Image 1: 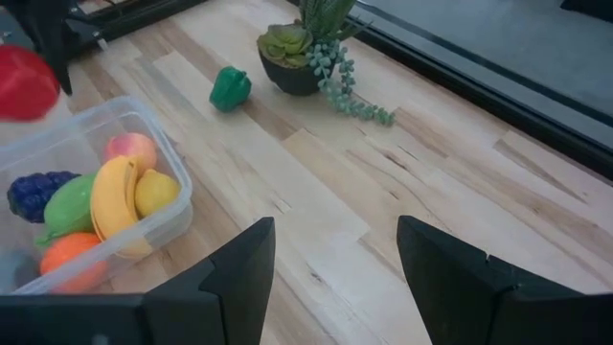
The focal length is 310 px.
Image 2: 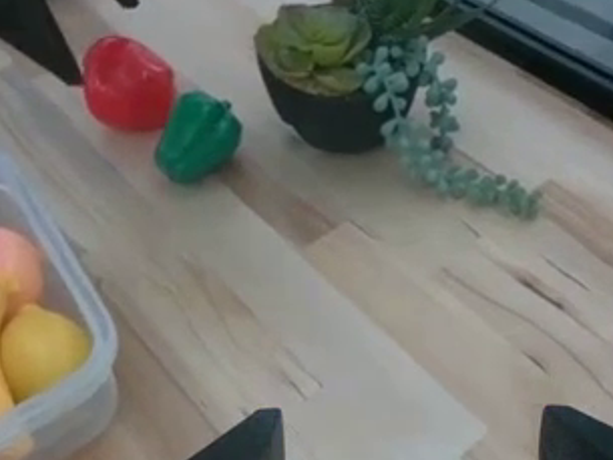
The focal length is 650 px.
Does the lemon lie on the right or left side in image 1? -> left
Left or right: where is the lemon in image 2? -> left
